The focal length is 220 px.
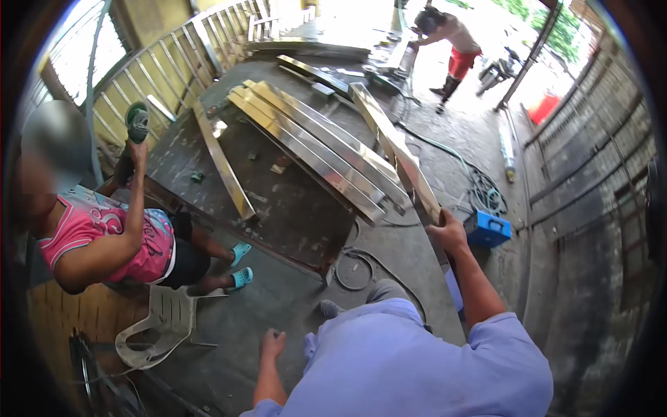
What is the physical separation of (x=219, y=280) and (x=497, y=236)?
202.7 cm

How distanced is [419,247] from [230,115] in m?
1.46

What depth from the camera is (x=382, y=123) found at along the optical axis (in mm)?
630

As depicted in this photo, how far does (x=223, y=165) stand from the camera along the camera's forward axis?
77.9 centimetres

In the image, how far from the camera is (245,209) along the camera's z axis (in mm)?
716

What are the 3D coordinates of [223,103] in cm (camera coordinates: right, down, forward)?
(-67.8, -64.0, 101.2)

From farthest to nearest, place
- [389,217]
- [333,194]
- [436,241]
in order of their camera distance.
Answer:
[389,217] → [333,194] → [436,241]

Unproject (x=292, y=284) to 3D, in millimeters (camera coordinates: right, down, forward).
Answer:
(-305, 478, 1340)

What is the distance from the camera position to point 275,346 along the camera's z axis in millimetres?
503

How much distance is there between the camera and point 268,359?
46.4cm

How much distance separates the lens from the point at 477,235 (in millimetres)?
1337

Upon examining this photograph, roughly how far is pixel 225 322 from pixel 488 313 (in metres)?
1.51

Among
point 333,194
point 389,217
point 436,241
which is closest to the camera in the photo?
point 436,241

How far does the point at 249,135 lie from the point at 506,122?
3.07 meters

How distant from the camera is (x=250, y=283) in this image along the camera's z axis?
134.0 centimetres

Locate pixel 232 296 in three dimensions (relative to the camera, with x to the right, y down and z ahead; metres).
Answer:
(-0.738, 0.591, 1.290)

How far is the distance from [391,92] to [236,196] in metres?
0.93

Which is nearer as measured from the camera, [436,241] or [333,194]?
[436,241]

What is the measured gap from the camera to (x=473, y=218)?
133.8 centimetres

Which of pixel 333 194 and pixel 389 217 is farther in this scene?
pixel 389 217

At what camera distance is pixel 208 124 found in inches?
34.41

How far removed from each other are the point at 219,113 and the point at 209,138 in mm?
288
